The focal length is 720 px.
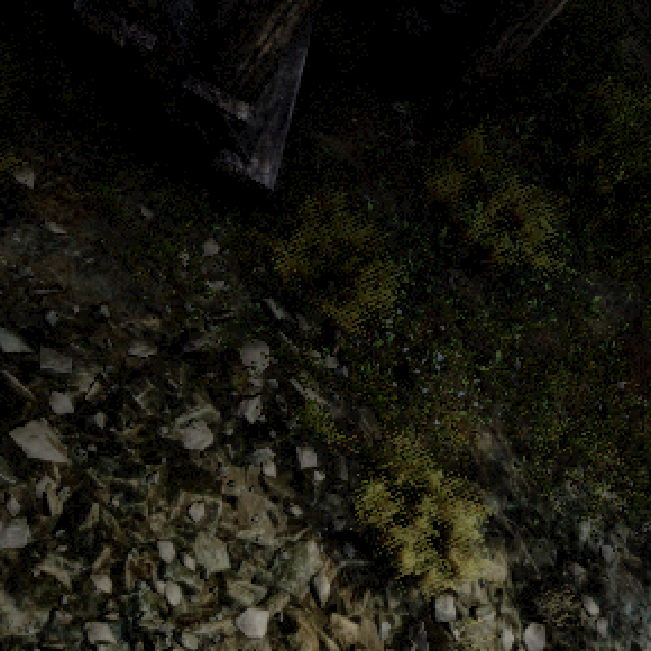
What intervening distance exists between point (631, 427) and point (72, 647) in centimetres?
417

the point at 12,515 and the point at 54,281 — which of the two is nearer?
the point at 12,515

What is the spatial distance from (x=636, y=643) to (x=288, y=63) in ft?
14.2

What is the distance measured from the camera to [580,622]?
13.8 ft

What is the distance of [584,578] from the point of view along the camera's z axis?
14.5 feet

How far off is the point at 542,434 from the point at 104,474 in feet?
9.69

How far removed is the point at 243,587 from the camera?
314 cm

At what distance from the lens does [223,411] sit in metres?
3.55

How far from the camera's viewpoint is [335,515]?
142 inches

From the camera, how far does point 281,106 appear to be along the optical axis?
464 cm

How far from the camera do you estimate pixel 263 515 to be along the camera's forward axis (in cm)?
338

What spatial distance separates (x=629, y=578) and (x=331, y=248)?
2.90 metres

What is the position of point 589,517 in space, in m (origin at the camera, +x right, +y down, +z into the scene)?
(1.74, 1.28, 4.68)

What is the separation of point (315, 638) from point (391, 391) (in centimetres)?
157

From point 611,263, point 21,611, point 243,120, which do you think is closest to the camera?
point 21,611

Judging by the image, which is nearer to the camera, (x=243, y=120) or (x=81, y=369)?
(x=81, y=369)

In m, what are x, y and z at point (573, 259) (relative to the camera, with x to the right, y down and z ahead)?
(1.92, -0.49, 5.67)

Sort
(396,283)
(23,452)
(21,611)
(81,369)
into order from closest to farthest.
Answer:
(21,611) → (23,452) → (81,369) → (396,283)

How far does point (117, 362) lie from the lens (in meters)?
3.37

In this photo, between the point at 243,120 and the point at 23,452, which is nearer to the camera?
the point at 23,452

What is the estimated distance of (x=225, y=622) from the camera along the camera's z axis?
3.01 meters

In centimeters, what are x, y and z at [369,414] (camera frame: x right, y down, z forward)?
(25, 52, 410)

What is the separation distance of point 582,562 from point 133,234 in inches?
133
